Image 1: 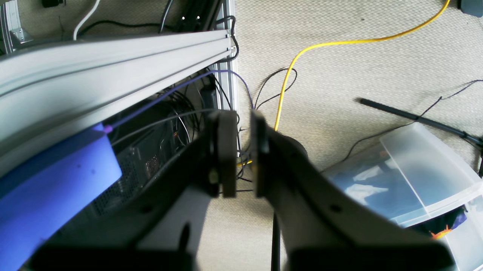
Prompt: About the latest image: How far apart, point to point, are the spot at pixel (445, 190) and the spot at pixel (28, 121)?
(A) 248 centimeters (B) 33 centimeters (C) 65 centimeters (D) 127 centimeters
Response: C

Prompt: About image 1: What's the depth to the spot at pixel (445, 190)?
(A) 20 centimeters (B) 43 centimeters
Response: B

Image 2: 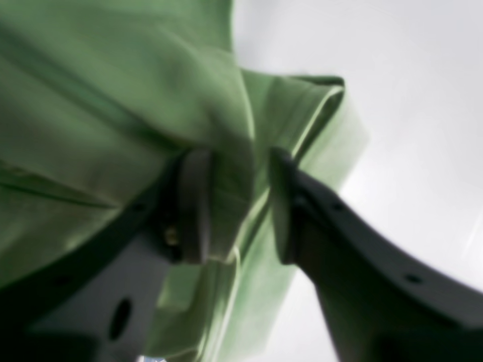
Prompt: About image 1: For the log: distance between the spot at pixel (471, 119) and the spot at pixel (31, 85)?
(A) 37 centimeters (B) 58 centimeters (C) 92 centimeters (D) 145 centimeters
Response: C

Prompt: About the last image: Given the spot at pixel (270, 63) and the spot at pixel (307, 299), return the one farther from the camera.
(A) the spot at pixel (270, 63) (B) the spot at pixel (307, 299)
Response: B

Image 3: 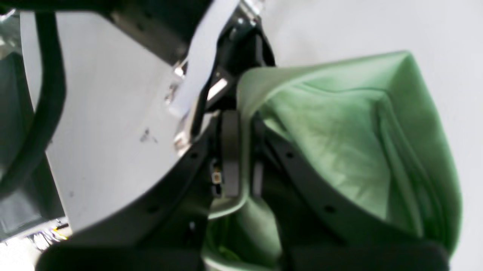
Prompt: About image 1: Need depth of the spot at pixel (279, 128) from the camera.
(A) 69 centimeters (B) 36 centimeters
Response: A

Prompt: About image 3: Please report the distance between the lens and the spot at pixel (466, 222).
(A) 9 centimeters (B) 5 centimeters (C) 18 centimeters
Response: C

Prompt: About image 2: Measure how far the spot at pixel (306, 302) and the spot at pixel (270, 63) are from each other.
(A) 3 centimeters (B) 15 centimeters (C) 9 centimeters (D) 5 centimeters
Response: B

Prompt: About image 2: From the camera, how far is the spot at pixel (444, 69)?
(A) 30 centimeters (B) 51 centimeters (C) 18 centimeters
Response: C

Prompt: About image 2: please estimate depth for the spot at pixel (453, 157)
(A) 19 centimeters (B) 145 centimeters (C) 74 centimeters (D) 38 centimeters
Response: A

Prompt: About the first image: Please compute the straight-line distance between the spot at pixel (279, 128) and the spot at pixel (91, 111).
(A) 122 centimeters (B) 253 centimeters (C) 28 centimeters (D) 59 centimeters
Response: D

